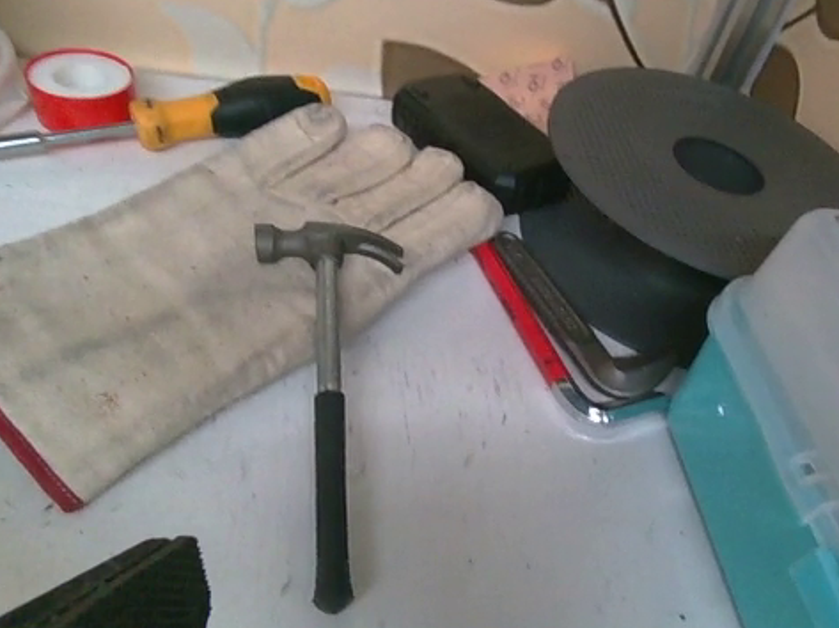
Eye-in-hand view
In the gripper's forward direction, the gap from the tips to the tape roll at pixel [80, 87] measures 0.304 metres.
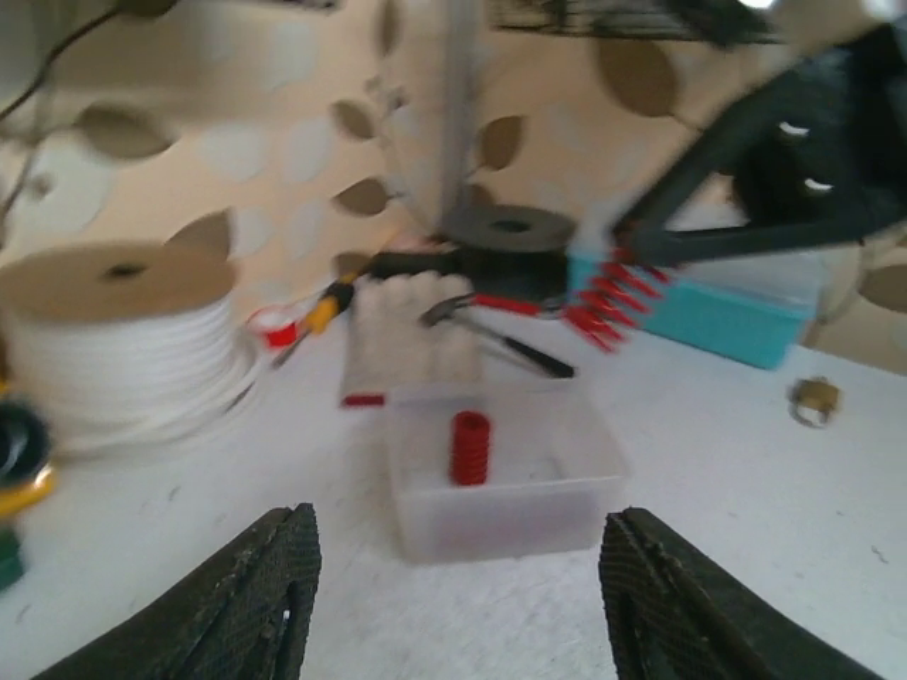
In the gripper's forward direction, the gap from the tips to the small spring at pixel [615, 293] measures 0.115 metres.
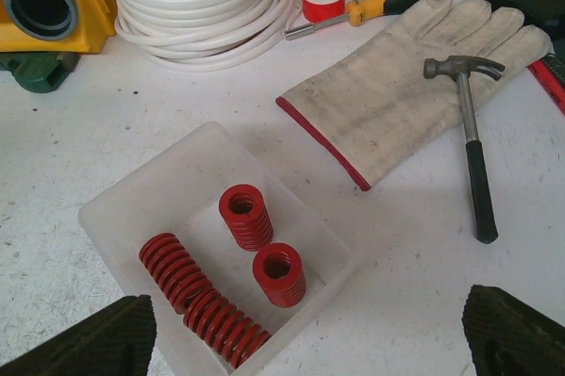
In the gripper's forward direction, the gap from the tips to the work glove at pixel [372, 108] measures 0.251 metres.
